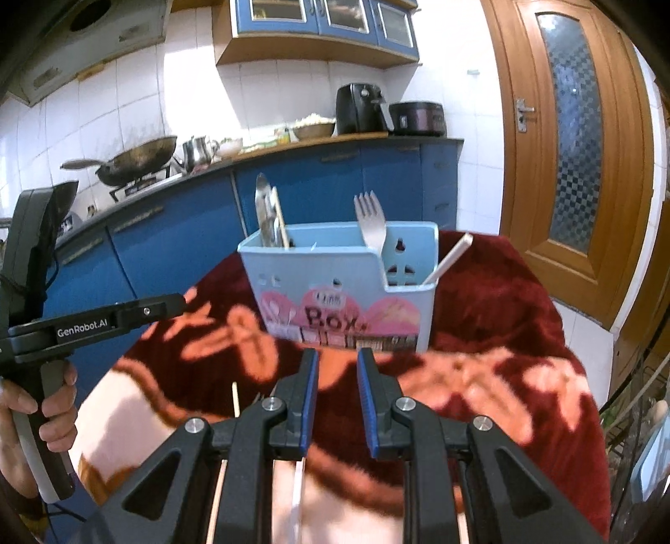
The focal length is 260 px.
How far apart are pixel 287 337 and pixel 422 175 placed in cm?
110.1

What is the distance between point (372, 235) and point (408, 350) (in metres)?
0.12

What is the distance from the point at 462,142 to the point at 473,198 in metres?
0.34

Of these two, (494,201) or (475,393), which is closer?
(475,393)

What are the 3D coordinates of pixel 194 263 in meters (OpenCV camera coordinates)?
(-0.399, -0.076, 0.646)

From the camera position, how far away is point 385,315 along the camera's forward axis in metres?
0.23

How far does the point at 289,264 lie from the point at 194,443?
182 millimetres

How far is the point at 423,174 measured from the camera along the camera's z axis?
1085 mm

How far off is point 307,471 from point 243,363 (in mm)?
136

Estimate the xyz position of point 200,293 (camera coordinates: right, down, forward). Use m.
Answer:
(-0.233, 0.006, 0.399)

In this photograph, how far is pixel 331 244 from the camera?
273mm

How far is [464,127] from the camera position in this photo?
1.09 metres

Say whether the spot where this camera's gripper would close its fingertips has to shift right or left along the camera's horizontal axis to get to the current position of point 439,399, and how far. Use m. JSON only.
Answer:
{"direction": "right", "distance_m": 0.086}

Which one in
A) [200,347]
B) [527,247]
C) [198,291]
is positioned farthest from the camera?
[527,247]

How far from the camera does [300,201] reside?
77.8cm

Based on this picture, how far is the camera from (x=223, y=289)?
39.5 cm

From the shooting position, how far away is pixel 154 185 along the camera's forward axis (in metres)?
0.53

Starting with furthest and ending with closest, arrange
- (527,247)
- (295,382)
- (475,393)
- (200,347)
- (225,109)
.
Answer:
(527,247)
(225,109)
(200,347)
(475,393)
(295,382)

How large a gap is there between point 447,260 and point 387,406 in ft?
0.46

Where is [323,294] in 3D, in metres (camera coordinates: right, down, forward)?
(-0.011, 0.004, 0.232)

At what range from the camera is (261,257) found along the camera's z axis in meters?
0.23

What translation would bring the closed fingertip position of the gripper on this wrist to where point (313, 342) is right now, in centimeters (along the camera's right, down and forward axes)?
(-2.5, 2.1, 14.6)

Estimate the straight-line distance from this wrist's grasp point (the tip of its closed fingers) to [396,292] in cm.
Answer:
10.1

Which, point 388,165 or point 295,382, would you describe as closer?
point 295,382

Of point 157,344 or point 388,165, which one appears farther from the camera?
point 388,165

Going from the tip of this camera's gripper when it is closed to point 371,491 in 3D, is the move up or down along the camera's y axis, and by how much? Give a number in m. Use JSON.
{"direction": "down", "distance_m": 0.101}

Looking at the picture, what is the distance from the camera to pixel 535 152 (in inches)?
33.12
